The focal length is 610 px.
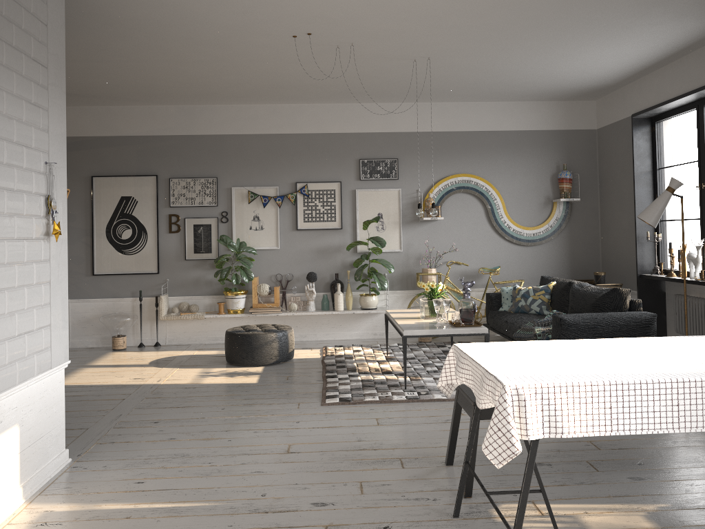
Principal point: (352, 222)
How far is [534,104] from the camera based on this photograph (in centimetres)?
791

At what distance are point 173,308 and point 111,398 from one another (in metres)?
2.48

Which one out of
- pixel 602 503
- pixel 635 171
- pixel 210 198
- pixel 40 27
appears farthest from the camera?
pixel 210 198

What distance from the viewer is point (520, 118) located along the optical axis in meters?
7.90

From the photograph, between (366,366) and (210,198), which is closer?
(366,366)

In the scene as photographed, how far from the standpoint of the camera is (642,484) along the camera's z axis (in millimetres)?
3100

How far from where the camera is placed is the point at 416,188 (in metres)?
7.81

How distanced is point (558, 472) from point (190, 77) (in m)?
5.07

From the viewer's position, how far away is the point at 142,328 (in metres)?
7.59

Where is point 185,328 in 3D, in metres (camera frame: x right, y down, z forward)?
(-2.09, 1.32, 7.62)

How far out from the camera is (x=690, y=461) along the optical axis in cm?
339

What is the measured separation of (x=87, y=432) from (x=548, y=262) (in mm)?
5786

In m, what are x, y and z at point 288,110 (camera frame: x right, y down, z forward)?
(-0.81, -1.43, 7.75)

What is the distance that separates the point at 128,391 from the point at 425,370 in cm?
268

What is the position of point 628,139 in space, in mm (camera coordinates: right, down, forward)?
(3232, -977, 7140)

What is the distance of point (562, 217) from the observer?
25.8 ft

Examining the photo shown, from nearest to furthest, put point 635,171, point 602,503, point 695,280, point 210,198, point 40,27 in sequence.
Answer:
point 602,503 < point 40,27 < point 695,280 < point 635,171 < point 210,198

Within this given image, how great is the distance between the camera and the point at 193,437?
3989 mm

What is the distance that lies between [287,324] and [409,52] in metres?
3.74

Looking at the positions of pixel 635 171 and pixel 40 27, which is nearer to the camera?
pixel 40 27

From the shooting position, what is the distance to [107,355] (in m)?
6.99

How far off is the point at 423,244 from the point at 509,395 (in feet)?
19.0
